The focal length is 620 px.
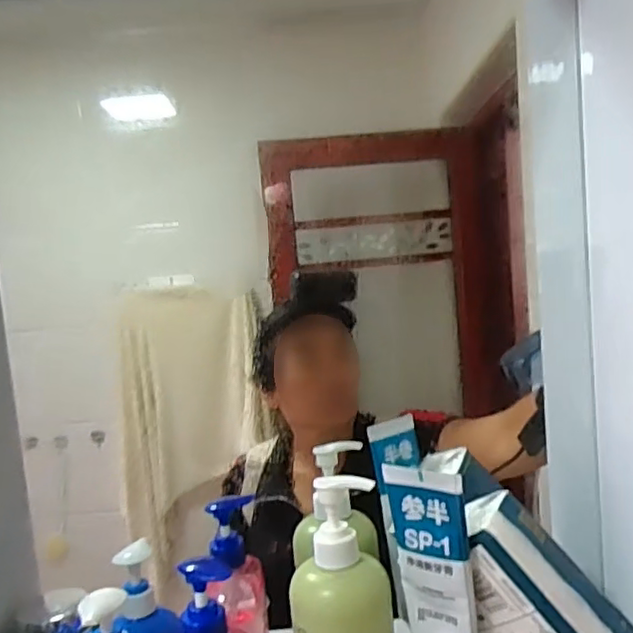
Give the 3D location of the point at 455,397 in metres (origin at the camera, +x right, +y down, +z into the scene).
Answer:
(0.484, 0.296, 2.141)

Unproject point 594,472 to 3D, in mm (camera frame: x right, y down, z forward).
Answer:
(218, 126, 479)

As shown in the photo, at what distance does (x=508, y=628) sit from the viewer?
1.305 feet

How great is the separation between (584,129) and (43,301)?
176.1 cm

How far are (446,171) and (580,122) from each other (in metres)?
1.472

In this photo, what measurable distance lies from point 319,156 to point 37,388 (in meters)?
1.080

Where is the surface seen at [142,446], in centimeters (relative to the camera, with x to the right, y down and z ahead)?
(-55.3, 42.9, 197.7)

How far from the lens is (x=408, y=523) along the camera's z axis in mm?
408

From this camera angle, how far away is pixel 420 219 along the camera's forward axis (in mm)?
1947

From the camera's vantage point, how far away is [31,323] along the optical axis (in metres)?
1.862

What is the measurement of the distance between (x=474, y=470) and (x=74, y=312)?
1.742 metres

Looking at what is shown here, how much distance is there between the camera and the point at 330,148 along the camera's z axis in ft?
6.024

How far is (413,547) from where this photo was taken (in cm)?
40.6

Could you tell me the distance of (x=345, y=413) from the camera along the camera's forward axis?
3.341 ft

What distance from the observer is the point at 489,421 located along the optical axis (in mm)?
874

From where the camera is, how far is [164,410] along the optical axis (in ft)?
6.630
